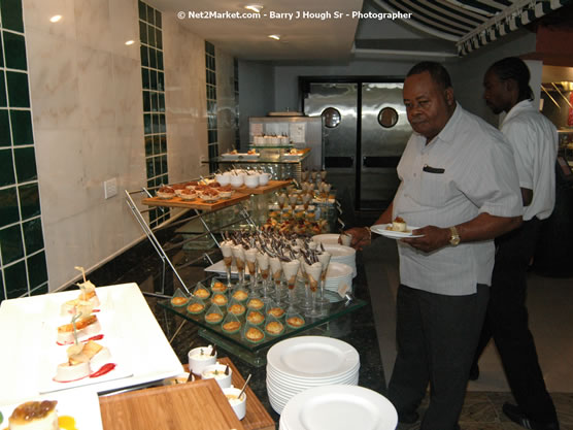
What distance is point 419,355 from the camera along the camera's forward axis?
7.67 ft

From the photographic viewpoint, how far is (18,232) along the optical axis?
2.05 meters

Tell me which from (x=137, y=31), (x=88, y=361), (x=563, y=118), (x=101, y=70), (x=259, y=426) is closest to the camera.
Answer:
(x=88, y=361)

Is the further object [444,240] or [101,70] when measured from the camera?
[101,70]

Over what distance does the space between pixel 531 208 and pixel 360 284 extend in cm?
110

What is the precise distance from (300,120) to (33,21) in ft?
16.2

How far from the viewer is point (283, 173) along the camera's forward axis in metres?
4.28

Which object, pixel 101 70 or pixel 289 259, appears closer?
pixel 289 259

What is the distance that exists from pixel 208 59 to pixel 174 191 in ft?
10.4

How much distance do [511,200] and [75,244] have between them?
2.06 metres

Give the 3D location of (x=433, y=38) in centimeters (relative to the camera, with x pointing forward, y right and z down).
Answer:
(826, 247, -296)

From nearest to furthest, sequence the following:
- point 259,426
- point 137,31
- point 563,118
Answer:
point 259,426
point 137,31
point 563,118

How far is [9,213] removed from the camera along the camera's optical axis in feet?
6.51

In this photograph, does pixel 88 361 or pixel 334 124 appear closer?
pixel 88 361

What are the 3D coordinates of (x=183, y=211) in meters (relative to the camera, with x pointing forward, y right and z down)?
(4.21, -0.87, -0.03)

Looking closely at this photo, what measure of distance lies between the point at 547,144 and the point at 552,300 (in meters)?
2.77

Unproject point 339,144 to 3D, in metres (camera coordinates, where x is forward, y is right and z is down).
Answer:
(9.48, 1.02, -1.34)

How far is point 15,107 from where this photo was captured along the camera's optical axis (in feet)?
6.68

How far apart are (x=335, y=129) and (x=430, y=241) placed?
7.76 metres

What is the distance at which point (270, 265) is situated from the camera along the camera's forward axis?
220cm

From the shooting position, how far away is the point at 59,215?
2.38m

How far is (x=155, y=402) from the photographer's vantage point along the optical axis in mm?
928

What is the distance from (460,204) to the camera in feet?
6.65
